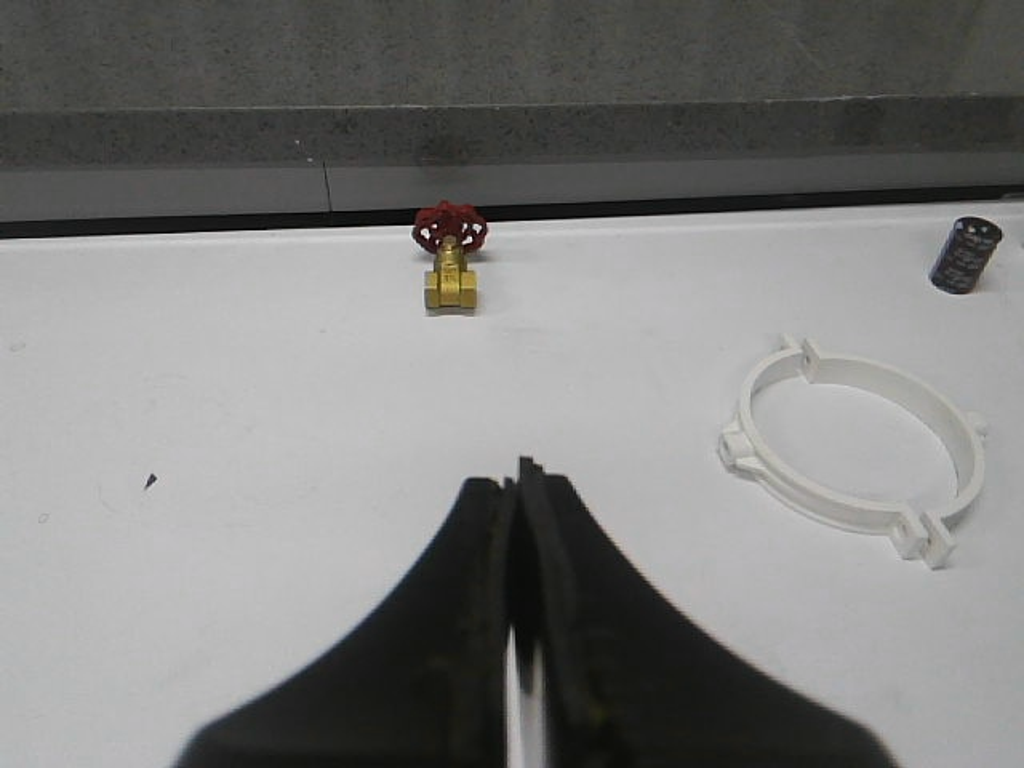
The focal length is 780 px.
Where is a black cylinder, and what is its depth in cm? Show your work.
Location: (972, 240)
Endpoints: (947, 292), (983, 219)
Size in pixels = √((983 − 947)² + (292 − 219)²) = 81 px
Actual size ≈ 5.2 cm
Depth = focal length × actual size / size in pixels = 780 × 5.2 / 81 = 50.1 cm
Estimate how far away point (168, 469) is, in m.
0.423
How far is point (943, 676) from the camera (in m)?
0.351
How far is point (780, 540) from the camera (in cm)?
40.2
